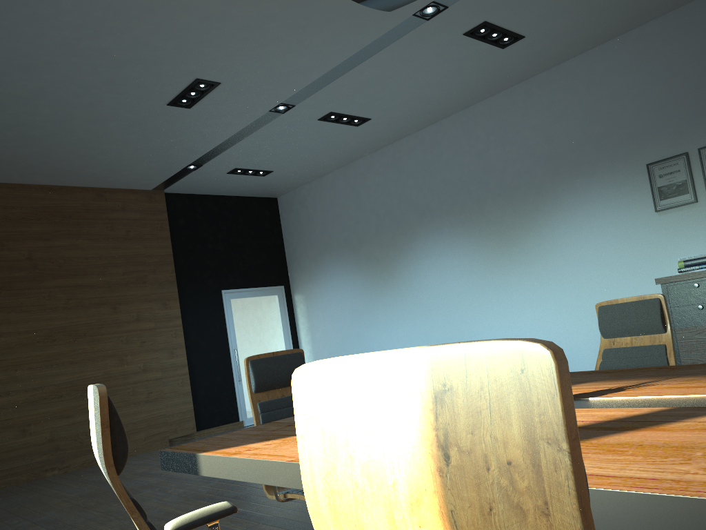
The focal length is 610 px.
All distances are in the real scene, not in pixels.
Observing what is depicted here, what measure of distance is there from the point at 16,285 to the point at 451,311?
5.50 metres

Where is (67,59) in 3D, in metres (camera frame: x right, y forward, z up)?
(-2.32, 4.97, 1.90)

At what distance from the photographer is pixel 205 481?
227 inches

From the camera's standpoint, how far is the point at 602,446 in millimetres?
1440

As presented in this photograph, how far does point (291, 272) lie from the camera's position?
1050 cm

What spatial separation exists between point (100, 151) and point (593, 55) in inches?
219

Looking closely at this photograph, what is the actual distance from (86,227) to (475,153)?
5.25 m

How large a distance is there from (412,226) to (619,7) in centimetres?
366

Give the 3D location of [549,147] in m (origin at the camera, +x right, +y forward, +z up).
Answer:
(2.19, 6.81, 1.62)

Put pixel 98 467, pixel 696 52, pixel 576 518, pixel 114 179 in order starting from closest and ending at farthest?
1. pixel 576 518
2. pixel 696 52
3. pixel 98 467
4. pixel 114 179

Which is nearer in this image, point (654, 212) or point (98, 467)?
point (654, 212)

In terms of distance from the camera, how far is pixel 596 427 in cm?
166

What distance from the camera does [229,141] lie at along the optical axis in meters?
7.47

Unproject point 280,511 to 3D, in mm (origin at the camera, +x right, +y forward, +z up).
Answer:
(-515, 4322, -1540)

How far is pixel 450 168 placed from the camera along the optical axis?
783cm

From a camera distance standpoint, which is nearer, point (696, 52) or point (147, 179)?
point (696, 52)

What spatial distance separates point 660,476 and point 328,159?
810 centimetres

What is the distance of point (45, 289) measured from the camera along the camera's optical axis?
7.83 meters

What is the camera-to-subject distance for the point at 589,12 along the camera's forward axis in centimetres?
555

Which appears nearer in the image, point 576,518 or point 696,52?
point 576,518

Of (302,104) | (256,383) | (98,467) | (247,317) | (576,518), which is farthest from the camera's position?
(247,317)

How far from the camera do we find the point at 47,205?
315 inches

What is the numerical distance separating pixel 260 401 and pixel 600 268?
4489mm
